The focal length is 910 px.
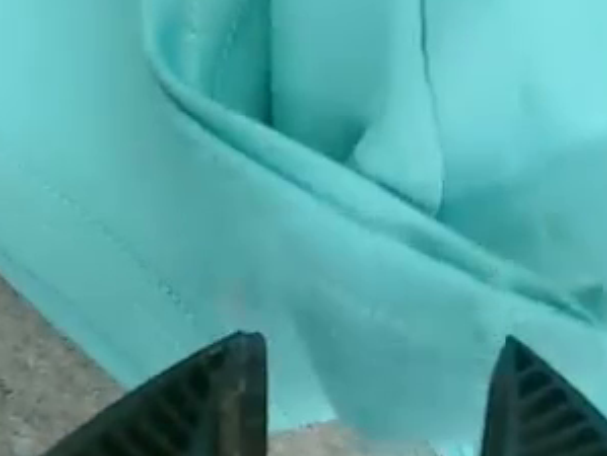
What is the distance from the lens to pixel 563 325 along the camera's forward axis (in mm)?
160

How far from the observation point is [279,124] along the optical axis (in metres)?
0.150

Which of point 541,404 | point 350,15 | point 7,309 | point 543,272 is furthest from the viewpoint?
point 7,309

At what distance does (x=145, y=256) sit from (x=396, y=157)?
0.060 m

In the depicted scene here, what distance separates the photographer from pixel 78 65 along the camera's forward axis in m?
0.164

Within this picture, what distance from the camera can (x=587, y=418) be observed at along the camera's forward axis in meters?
0.110

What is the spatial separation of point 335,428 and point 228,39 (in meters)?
0.095

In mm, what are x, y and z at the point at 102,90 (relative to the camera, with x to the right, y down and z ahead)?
(-36, -25, 166)

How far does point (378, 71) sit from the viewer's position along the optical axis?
14.6 centimetres

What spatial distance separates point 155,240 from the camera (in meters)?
0.180

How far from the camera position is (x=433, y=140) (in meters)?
0.149

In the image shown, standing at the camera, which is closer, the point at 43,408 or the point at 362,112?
the point at 362,112

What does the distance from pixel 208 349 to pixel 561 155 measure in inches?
2.80

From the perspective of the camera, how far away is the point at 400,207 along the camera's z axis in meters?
0.147

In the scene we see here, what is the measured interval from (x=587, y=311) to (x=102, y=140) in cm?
9.5

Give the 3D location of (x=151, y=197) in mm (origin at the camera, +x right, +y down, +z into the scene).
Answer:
(-29, -6, 176)

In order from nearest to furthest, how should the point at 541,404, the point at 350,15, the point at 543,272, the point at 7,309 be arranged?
the point at 541,404, the point at 350,15, the point at 543,272, the point at 7,309

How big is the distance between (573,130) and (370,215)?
0.039 m

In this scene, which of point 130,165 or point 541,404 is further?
point 130,165

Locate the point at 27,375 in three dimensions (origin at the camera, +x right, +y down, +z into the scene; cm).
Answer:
(-5.9, 3.2, 19.9)

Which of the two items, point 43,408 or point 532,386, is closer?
point 532,386

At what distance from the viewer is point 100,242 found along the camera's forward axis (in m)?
0.181
